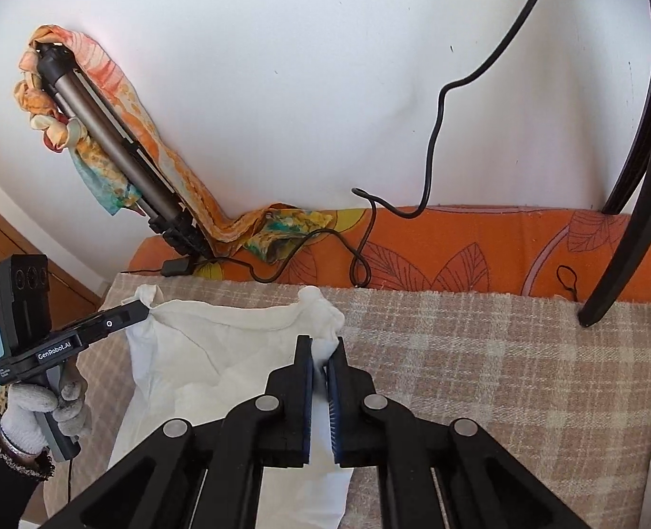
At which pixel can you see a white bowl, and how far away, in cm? I don't see the white bowl anywhere in the frame.
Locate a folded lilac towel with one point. I don't see any folded lilac towel in this image.
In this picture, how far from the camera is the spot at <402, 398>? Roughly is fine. 15 centimeters
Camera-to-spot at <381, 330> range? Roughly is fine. 18 centimeters
